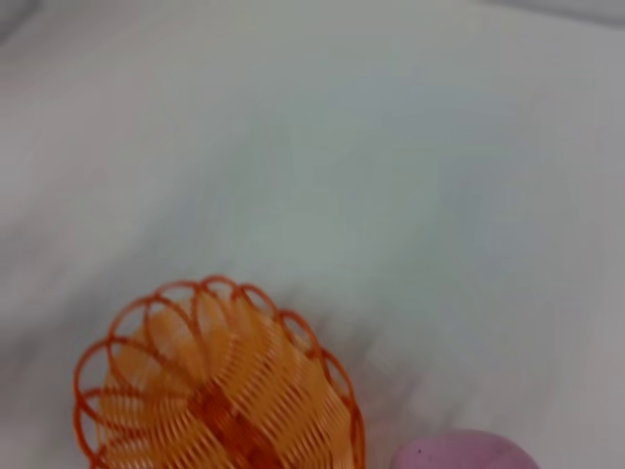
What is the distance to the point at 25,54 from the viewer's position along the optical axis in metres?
0.66

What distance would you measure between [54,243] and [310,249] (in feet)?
0.73

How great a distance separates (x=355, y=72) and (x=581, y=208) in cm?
20.0

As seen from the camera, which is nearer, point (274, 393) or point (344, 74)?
point (274, 393)

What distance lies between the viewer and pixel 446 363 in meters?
0.30

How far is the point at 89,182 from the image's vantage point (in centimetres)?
49.4

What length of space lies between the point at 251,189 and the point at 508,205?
0.18m

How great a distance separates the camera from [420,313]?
1.055 feet

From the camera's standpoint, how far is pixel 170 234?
1.393 feet

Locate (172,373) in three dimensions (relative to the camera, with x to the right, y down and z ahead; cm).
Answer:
(-8.4, 7.9, 34.0)

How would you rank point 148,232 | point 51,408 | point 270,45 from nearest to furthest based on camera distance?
point 51,408 → point 148,232 → point 270,45

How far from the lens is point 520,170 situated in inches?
13.64

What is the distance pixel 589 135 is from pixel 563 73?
0.174 feet

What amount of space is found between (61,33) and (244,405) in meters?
0.52

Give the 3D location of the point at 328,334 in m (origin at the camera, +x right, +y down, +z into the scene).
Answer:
(0.006, 0.056, 0.335)

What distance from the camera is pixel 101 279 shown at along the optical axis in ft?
1.40

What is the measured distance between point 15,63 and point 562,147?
59.0 cm

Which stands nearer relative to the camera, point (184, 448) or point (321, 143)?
point (184, 448)

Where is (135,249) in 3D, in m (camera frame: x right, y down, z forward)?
(-0.133, 0.010, 0.430)

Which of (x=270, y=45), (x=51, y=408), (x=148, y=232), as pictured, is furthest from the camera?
(x=270, y=45)

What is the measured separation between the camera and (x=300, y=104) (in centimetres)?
44.9

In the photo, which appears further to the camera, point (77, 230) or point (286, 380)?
point (77, 230)

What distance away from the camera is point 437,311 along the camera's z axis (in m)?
0.32
